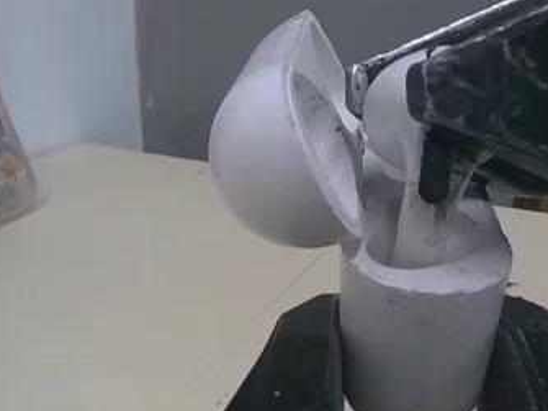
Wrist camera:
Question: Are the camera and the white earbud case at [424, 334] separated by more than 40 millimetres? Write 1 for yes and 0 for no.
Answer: 1

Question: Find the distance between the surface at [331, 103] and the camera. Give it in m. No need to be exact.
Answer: 0.08 metres

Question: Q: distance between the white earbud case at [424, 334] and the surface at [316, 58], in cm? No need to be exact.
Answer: 4 centimetres

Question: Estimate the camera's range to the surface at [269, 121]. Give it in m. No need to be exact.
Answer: 0.07 metres

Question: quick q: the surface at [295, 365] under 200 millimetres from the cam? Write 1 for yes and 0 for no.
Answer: 1

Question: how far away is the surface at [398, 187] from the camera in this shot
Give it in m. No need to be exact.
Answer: 0.07 metres

